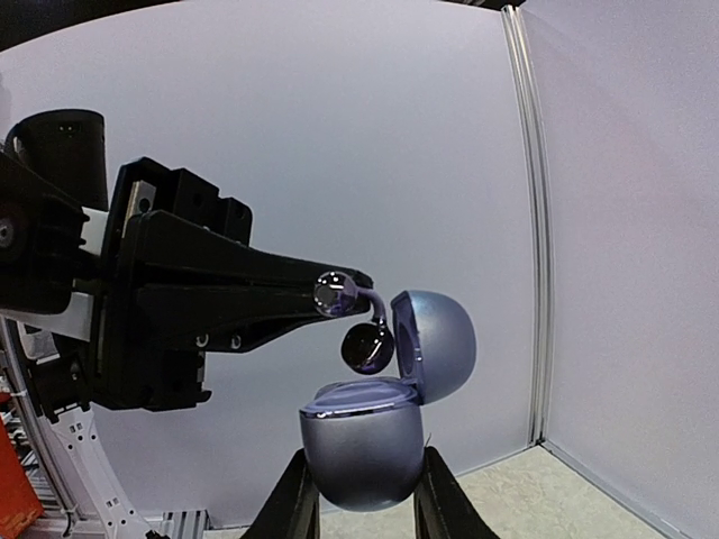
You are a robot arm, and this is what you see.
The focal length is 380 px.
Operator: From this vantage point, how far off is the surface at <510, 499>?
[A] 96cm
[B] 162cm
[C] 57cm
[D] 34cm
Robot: C
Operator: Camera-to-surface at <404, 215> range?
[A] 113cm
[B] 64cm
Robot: B
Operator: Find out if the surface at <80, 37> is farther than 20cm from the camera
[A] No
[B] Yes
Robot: B
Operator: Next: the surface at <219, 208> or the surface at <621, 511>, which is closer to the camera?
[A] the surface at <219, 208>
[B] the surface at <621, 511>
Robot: A
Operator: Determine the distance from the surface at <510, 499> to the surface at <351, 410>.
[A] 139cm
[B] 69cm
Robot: B
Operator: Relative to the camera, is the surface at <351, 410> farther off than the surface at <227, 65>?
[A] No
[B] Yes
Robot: A
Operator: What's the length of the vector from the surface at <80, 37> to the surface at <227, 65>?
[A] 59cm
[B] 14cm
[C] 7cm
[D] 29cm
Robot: D
